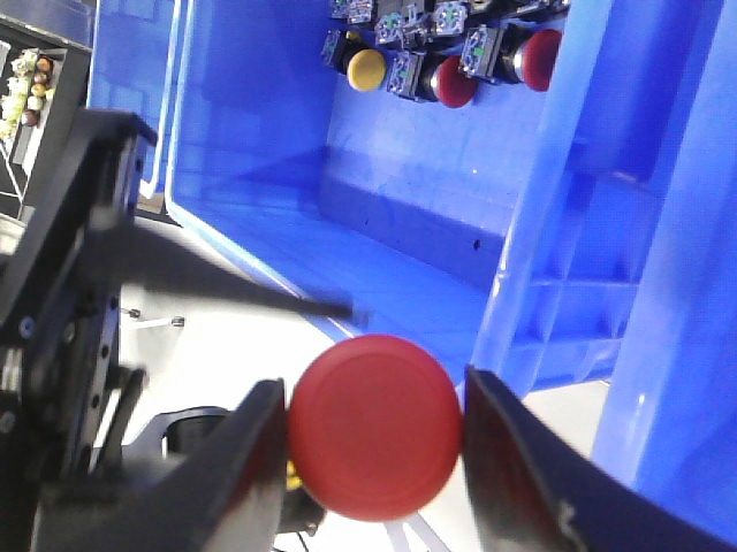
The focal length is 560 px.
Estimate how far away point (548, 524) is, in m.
0.068
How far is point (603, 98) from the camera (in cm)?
20.4
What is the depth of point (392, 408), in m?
0.110
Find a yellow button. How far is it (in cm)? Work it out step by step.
Position in the image: (366, 66)
Endpoints: (366, 50), (366, 91)
Span in the image = 91 − 50 = 41 px
True span ≈ 3.3 cm
Distance from the camera = focal length × true span ÷ span in the image = 560 × 3.3 ÷ 41 = 45.1 cm
